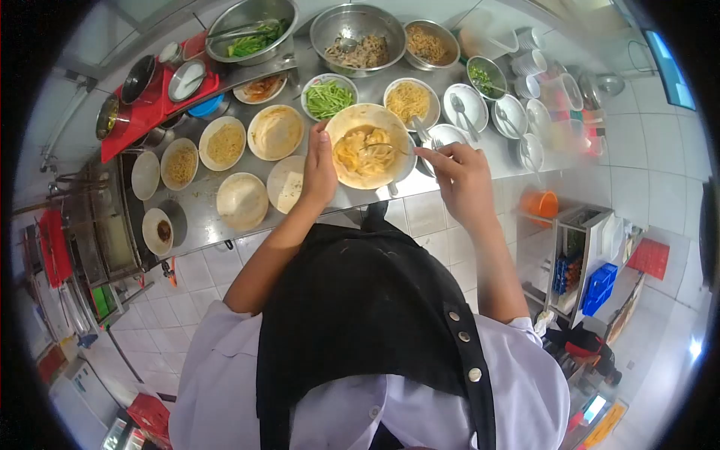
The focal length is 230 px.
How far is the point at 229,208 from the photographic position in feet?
1.84

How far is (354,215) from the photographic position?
1.48 m

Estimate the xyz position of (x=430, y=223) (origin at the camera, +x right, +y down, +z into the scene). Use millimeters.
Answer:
(458, -76, 1592)

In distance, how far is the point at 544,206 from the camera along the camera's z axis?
4.846ft

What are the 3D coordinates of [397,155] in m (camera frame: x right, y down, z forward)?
(0.061, -0.149, 0.420)

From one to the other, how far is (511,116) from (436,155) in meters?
0.63

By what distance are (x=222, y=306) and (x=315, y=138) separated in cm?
33.4

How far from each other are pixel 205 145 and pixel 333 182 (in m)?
0.46

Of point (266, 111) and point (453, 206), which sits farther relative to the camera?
point (266, 111)

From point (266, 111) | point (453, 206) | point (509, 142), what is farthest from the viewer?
point (509, 142)

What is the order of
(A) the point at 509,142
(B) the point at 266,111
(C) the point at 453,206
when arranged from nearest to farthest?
(C) the point at 453,206 → (B) the point at 266,111 → (A) the point at 509,142

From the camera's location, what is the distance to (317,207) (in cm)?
38.9

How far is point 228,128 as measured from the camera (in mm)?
515

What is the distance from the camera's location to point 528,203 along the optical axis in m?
1.68

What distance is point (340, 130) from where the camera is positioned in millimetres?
390

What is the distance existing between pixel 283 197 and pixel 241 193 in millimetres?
126

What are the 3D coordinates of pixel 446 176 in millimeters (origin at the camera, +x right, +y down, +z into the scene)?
(120, -85, 322)

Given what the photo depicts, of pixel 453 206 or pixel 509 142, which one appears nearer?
pixel 453 206

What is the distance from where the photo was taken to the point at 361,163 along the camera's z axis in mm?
414

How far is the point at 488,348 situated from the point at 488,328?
0.130 feet

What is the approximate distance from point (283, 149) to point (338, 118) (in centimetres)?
29.5

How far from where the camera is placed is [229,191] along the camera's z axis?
0.55 metres
